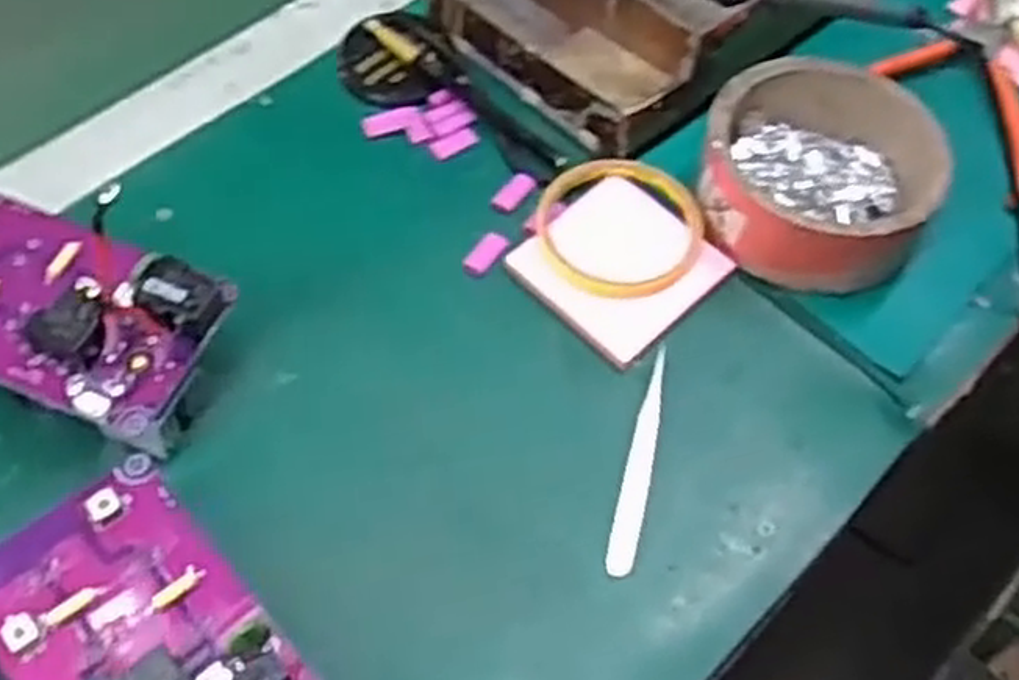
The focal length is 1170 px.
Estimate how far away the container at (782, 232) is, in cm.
62.4
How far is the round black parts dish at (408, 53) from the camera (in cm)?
68.5
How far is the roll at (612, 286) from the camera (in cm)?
61.0
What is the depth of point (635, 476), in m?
0.54
